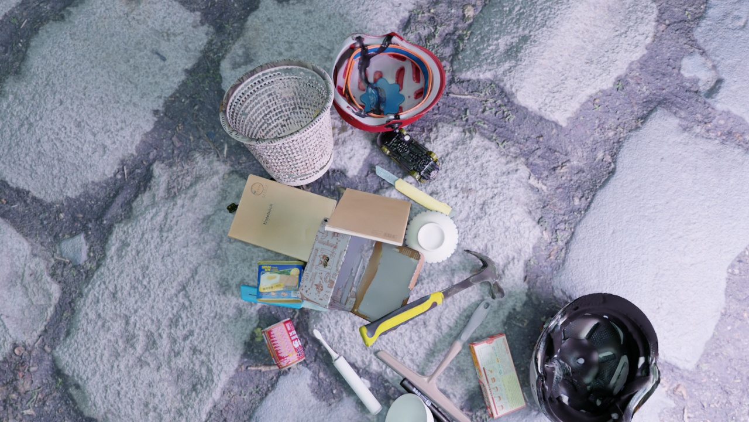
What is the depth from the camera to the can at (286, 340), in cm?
114.4
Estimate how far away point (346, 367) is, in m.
1.138
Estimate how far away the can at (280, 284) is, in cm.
115.3
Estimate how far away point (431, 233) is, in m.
1.112
